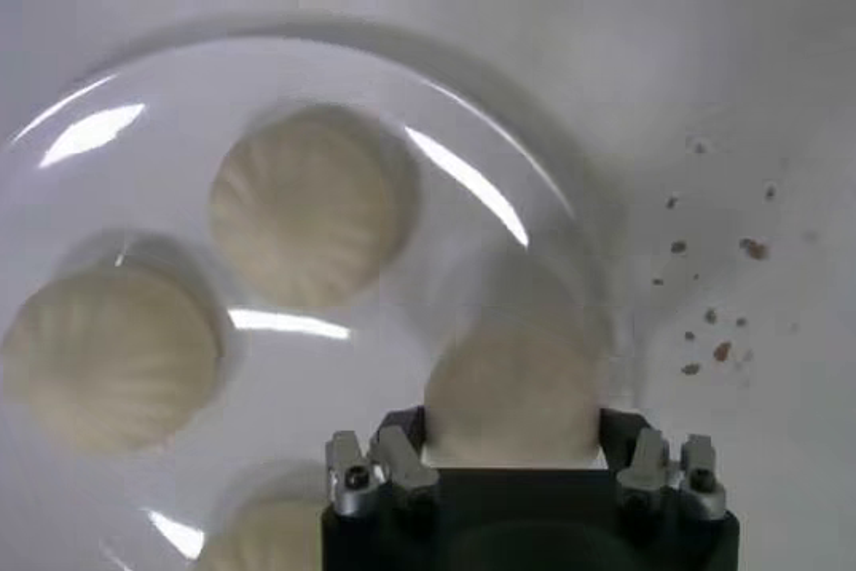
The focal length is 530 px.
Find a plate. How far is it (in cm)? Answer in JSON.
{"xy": [466, 176], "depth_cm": 24.7}
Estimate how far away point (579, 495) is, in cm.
15.6
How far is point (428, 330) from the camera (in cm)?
26.1
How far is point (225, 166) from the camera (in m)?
0.225
